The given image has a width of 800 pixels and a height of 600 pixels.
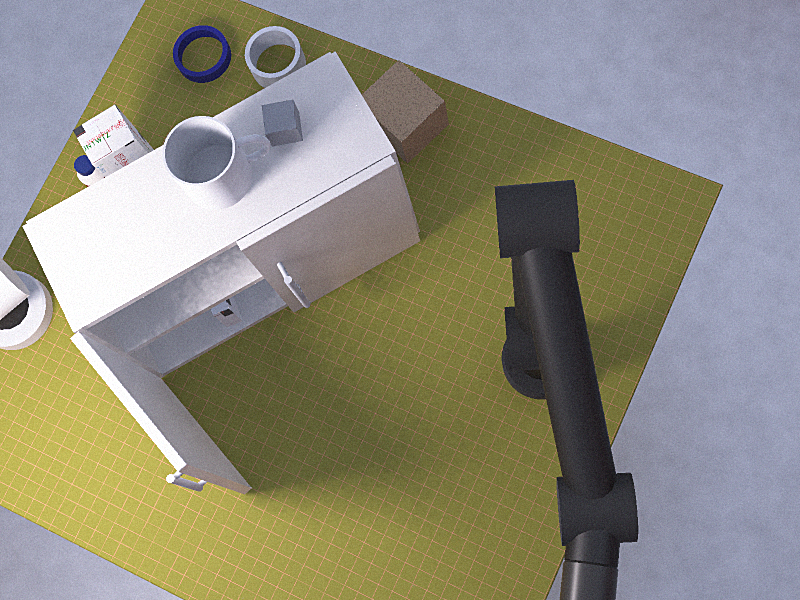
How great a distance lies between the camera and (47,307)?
1.770 m

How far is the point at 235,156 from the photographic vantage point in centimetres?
136.8

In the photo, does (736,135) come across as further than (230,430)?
Yes

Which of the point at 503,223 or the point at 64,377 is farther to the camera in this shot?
the point at 64,377

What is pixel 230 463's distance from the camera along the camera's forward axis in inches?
66.45

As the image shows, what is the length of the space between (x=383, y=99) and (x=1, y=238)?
146.7cm

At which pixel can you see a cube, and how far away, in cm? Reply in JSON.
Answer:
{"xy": [282, 123], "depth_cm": 141.9}

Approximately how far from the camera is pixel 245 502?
1682mm

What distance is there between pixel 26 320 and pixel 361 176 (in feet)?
2.148

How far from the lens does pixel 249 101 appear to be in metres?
1.478

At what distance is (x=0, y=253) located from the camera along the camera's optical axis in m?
2.801

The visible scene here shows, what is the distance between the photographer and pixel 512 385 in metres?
1.663

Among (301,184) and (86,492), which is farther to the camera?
(86,492)

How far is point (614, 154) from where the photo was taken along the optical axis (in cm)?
175.4

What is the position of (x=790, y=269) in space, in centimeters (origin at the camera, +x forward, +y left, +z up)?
(256.9, -89.5, 7.0)

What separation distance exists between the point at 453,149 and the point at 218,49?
439 millimetres

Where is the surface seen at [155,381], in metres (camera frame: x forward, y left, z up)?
(1.666, 0.363, -0.121)

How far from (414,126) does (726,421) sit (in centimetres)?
118.9
